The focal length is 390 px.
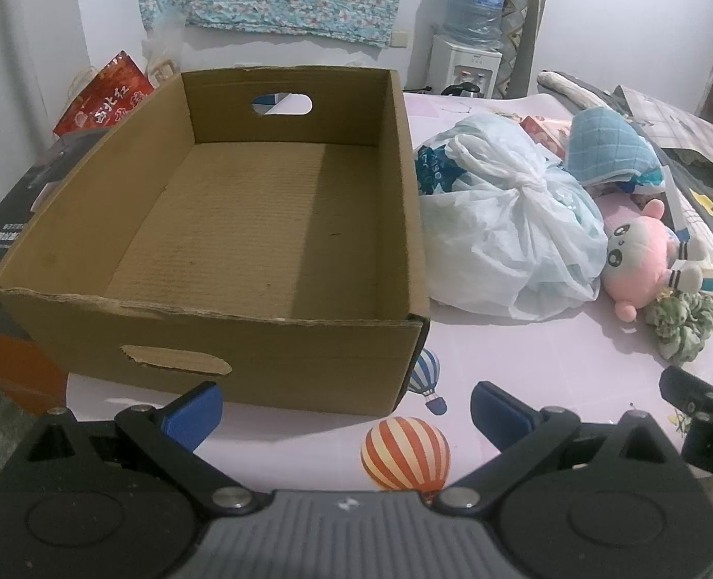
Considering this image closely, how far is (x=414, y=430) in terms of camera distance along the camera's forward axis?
0.257 m

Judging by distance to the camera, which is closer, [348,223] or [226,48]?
[348,223]

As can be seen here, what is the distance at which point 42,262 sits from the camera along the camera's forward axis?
0.216m

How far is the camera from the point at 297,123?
18.34 inches

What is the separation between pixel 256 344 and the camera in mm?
185

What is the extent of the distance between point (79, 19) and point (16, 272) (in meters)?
1.285

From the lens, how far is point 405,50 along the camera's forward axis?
160.4 centimetres

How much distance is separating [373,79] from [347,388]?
36.9 centimetres

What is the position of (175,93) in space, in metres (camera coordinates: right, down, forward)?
(-0.223, -0.243, 0.400)

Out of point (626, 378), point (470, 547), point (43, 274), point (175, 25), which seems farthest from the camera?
point (175, 25)

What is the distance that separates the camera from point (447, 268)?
1.020 ft

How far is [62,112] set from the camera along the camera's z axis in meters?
1.002

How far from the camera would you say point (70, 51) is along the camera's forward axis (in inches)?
34.30

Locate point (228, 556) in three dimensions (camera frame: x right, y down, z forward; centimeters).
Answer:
(-1.8, 3.9, 4.5)

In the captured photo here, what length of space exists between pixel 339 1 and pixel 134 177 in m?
1.569

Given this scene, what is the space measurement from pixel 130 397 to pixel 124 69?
1344mm

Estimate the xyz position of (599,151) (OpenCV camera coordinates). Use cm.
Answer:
(32.0, -18.3, 41.7)

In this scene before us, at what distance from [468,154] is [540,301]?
147 mm

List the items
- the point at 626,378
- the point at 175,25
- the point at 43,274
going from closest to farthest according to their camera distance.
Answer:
the point at 43,274 → the point at 626,378 → the point at 175,25

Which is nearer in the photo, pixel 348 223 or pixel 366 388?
pixel 366 388

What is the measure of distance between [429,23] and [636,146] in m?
1.531

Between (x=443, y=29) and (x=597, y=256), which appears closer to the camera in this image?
(x=597, y=256)

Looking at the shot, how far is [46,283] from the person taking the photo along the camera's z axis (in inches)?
8.72
